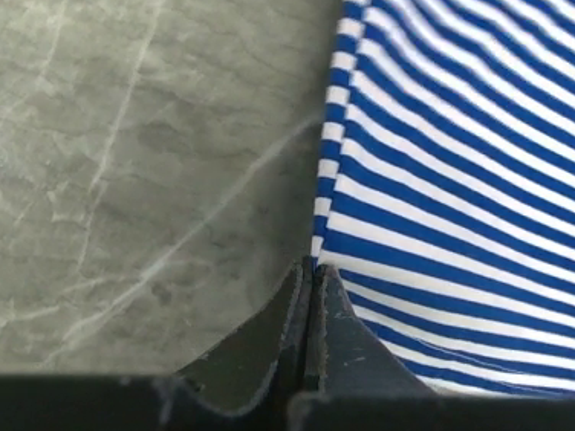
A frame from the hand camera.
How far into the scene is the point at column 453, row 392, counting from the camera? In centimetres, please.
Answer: That's 24.6 cm.
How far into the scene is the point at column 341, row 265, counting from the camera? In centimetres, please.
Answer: That's 21.3 cm.
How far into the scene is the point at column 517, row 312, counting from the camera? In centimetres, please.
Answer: That's 24.9 cm.
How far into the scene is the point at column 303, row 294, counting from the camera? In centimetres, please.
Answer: That's 12.2 cm.
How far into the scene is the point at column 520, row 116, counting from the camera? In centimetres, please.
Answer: That's 22.1 cm.
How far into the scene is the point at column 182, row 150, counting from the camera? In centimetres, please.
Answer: That's 18.8 cm.
